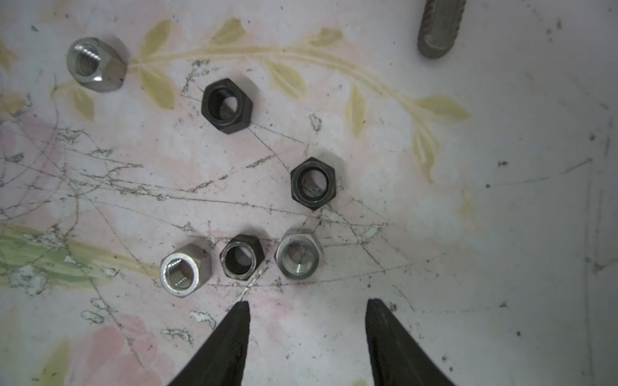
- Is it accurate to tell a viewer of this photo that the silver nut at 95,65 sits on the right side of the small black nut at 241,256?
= no
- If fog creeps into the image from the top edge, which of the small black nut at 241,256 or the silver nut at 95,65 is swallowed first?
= the silver nut
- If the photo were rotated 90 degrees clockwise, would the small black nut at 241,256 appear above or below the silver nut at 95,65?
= below
